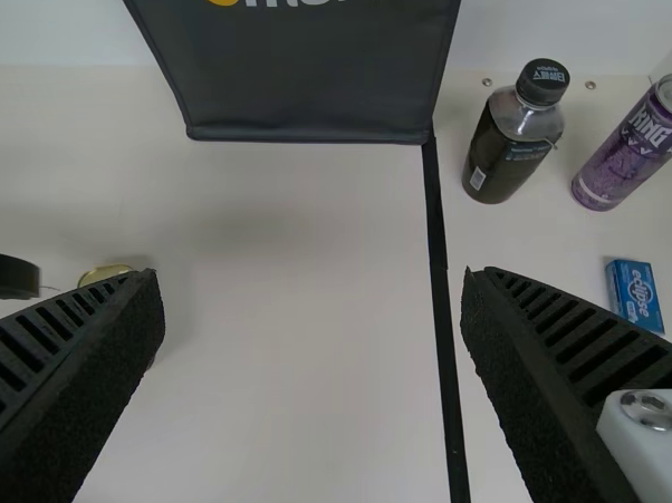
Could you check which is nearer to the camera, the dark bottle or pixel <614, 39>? dark bottle
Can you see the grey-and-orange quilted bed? no
